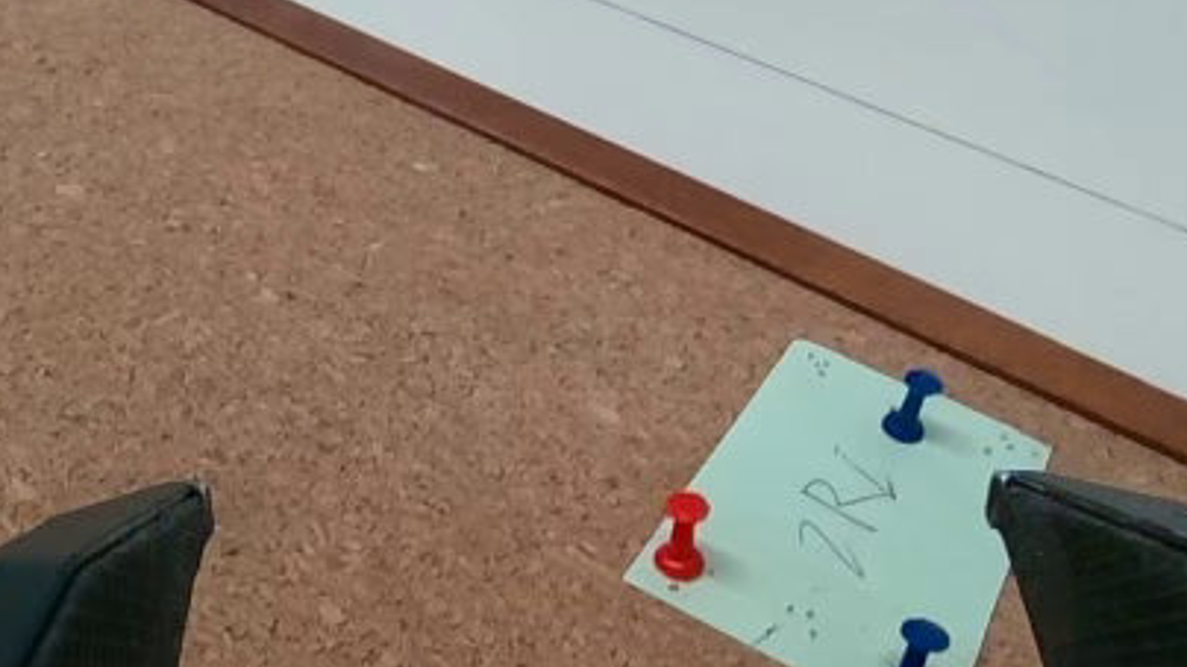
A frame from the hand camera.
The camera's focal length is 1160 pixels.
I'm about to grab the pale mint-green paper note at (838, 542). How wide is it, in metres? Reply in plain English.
A gripper closing on the pale mint-green paper note at (838, 542) needs an opening of about 0.05 m.

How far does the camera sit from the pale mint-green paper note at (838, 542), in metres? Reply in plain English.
The range from the camera to the pale mint-green paper note at (838, 542) is 0.18 m.

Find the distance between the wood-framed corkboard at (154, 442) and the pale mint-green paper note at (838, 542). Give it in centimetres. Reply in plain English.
Measured in 3D, the distance from the wood-framed corkboard at (154, 442) to the pale mint-green paper note at (838, 542) is 11 cm.

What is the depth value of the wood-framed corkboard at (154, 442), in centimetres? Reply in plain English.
In camera coordinates, the wood-framed corkboard at (154, 442) has a depth of 18 cm.

